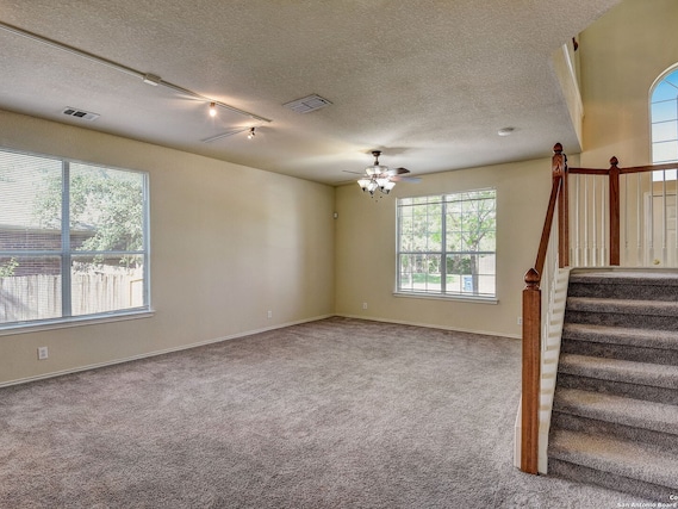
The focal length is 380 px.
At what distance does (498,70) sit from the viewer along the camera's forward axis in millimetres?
2887

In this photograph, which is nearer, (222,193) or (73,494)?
(73,494)

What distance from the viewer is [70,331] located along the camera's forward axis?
4.14 metres

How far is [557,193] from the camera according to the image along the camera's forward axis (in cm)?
302

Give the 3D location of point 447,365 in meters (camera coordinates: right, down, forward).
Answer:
(1.25, 1.28, 4.33)

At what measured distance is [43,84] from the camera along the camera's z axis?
3.10 meters

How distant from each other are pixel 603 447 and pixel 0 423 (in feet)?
13.7

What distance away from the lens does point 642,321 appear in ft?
8.73

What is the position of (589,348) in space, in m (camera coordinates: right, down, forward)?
(1.74, 0.66, 2.62)

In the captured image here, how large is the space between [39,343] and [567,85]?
234 inches

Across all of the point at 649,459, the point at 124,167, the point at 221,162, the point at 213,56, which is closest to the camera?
the point at 649,459

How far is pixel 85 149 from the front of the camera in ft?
14.0

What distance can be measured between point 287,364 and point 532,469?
283 centimetres

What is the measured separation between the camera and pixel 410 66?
280cm

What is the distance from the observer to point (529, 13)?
86.7 inches

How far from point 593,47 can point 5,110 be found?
23.6 feet

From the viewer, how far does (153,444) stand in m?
2.57

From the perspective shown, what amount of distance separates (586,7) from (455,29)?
0.71m

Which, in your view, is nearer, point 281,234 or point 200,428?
point 200,428

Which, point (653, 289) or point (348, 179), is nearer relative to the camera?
point (653, 289)

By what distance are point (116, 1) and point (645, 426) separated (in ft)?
12.4

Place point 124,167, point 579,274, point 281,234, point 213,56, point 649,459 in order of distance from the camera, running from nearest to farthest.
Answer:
point 649,459
point 213,56
point 579,274
point 124,167
point 281,234

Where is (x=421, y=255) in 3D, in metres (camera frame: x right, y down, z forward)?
(1.48, 0.02, 6.79)
